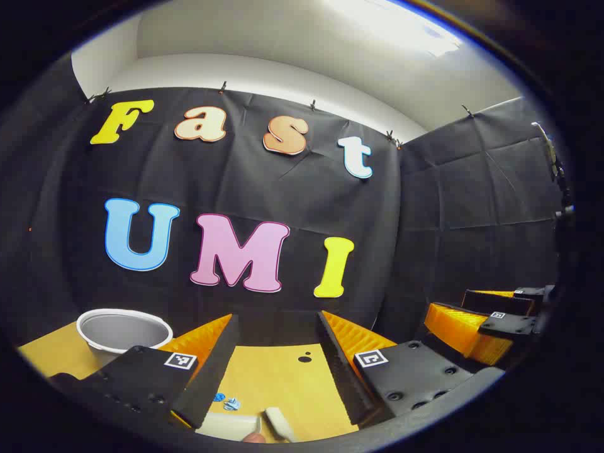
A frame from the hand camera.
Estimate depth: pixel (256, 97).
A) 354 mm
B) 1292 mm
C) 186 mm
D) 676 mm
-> D
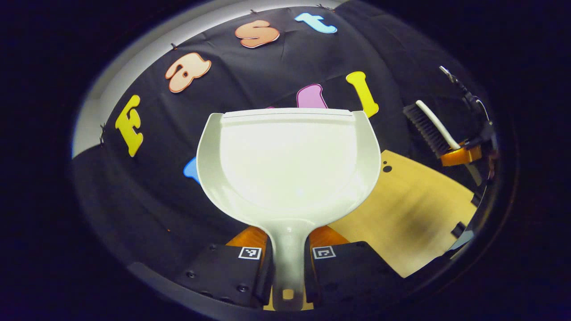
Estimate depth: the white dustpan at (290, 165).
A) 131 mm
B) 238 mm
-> A
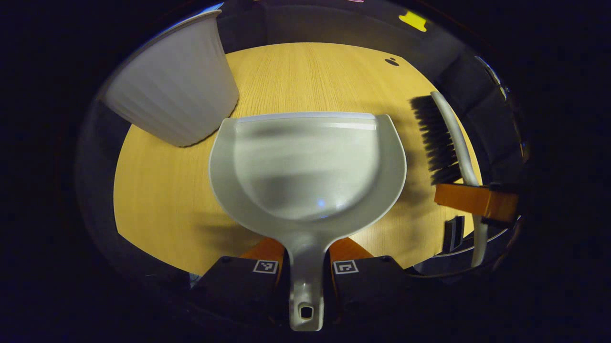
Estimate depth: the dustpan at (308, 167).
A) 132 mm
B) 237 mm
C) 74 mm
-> A
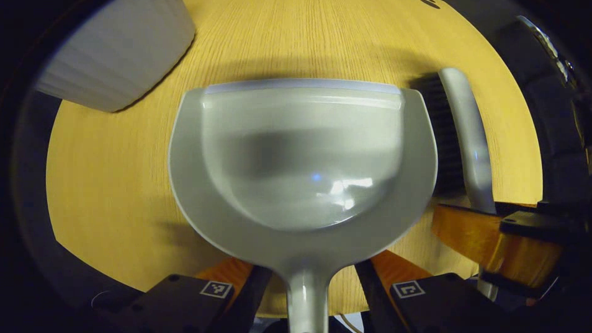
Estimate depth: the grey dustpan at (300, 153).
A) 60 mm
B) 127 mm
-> B
